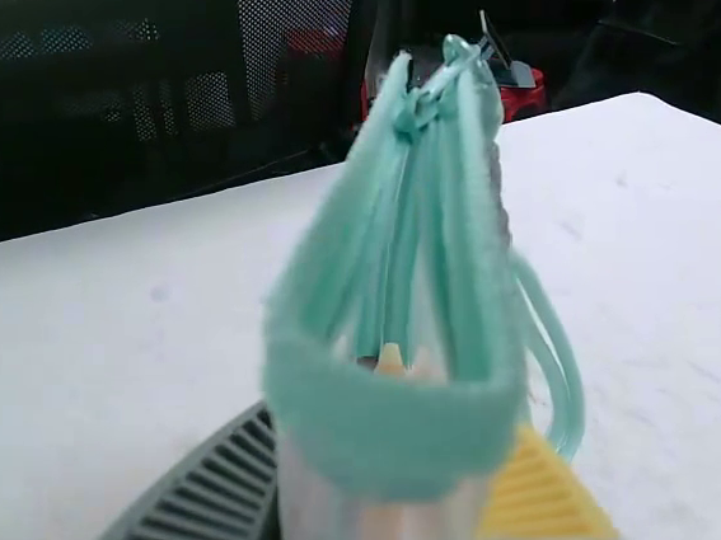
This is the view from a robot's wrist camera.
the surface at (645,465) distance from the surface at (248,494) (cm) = 27.1
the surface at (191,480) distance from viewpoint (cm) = 9.0
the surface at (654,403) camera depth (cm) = 33.0
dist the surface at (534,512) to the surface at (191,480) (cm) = 5.4
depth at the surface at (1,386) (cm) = 32.8
